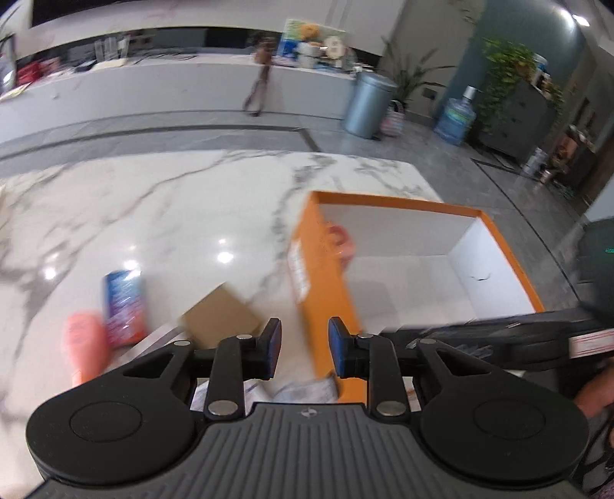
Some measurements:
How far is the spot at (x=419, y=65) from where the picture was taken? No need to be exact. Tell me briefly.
The spot at (x=419, y=65) lies at roughly 1.71m from the camera.
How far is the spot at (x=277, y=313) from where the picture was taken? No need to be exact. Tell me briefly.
The spot at (x=277, y=313) lies at roughly 0.33m from the camera.
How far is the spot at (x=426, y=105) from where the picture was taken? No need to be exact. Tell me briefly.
The spot at (x=426, y=105) lies at roughly 2.14m from the camera.
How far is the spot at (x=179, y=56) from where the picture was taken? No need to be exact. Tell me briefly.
The spot at (x=179, y=56) lies at roughly 1.22m from the camera.
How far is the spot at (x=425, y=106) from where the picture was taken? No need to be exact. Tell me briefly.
The spot at (x=425, y=106) lies at roughly 2.15m from the camera.
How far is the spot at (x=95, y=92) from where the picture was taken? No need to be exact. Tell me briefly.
The spot at (x=95, y=92) lies at roughly 1.05m from the camera.
